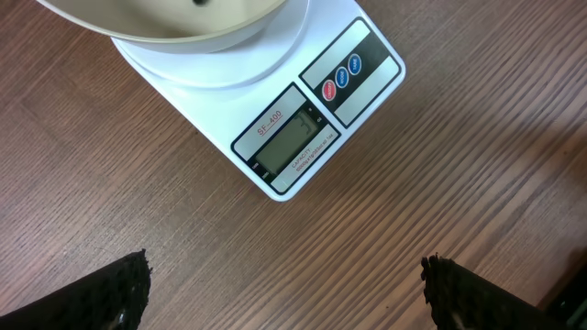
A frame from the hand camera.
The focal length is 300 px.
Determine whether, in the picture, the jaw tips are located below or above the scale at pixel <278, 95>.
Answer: below
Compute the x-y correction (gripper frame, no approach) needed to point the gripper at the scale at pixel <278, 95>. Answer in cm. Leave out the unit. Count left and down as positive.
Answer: (1, -2)
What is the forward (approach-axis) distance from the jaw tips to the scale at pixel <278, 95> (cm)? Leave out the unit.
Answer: 15
